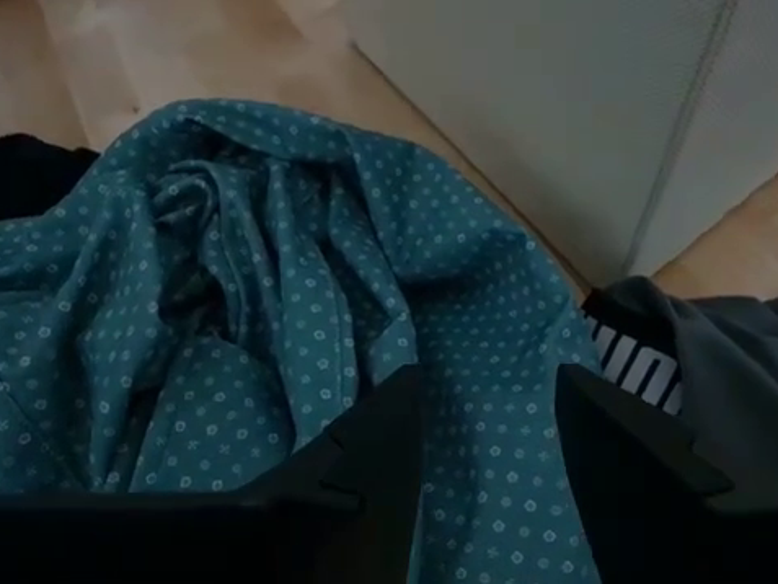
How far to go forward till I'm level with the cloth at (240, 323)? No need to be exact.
4 in
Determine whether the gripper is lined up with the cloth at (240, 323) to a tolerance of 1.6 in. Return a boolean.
false
